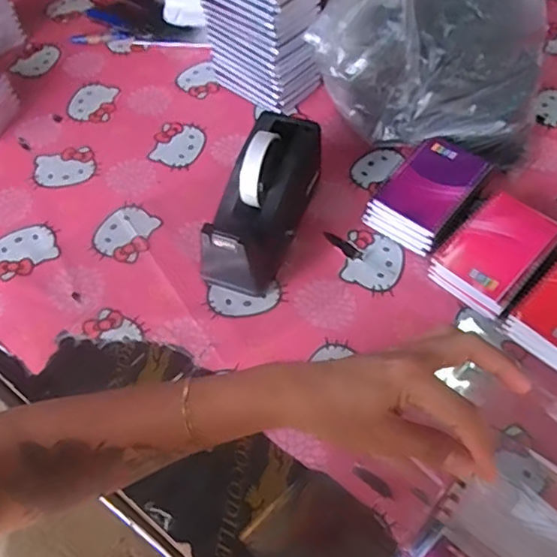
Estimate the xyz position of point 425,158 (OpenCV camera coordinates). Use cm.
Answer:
(18.0, -14.7, 72.2)

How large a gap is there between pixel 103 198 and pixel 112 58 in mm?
311

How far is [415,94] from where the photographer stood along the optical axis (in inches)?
27.98

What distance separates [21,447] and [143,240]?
0.40m

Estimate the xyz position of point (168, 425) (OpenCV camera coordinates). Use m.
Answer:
(-0.071, 0.095, 0.381)

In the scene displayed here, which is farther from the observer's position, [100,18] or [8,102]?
[100,18]

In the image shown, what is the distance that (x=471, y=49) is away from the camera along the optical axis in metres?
0.69

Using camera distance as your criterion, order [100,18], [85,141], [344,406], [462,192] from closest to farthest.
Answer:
[344,406] < [462,192] < [85,141] < [100,18]

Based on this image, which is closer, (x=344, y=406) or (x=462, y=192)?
(x=344, y=406)

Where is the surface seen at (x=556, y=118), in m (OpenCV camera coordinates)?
(0.383, -0.219, 0.811)

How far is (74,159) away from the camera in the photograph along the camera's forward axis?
81.6cm

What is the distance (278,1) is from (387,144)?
22.0 centimetres

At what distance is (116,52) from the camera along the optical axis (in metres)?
0.96

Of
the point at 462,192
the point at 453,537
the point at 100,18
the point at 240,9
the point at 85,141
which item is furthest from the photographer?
the point at 100,18

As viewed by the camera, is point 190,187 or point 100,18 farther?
point 100,18

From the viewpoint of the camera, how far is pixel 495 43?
694 millimetres

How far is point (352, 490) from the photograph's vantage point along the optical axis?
542 millimetres

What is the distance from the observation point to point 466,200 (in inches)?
27.57

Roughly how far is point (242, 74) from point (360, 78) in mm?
223

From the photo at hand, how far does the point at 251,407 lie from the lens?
1.244ft

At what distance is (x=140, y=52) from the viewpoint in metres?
0.95

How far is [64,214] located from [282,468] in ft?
1.42

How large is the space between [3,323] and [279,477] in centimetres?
36.3
